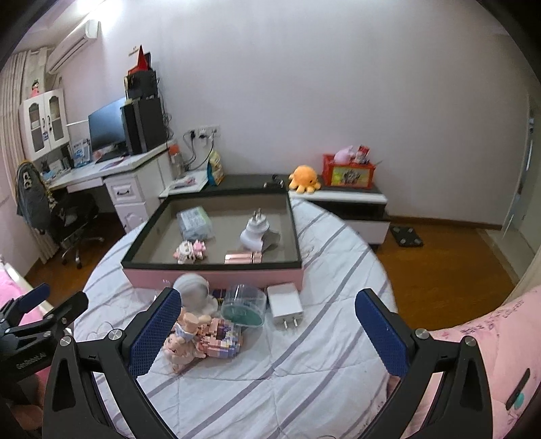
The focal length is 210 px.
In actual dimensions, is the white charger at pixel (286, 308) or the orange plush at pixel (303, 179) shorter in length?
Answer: the white charger
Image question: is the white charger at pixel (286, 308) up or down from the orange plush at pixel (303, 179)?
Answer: down
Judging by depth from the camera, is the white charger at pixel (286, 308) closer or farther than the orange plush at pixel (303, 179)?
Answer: closer
